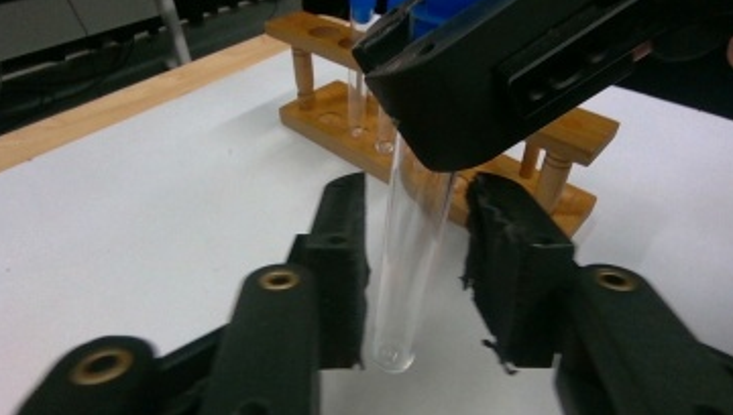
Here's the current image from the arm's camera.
Need depth of the spot at pixel 92,7 from the camera. I need it in millimeters. Digits only.
Answer: 1475
What's the depth to the spot at pixel 198,298, in millimeters? Digits only.
Answer: 248
Tell me the distance from the viewpoint to the spot at pixel 51,11. I need it in millimeters. Digits only.
Answer: 1401
Camera distance of the spot at pixel 473,157, in millimeters? Digits only.
Answer: 80
Please compute the straight-line distance between the spot at pixel 92,7 and the spot at pixel 13,137. I need it in millimeters. Digits only.
Answer: 1365
In terms of distance to the camera, which is greater: the spot at pixel 609,151 or the spot at pixel 597,257?
Answer: spot at pixel 609,151
Tell me how far into the scene the spot at pixel 13,137 sits, measured from the camera. I need it in millimeters. Digits only.
Answer: 407
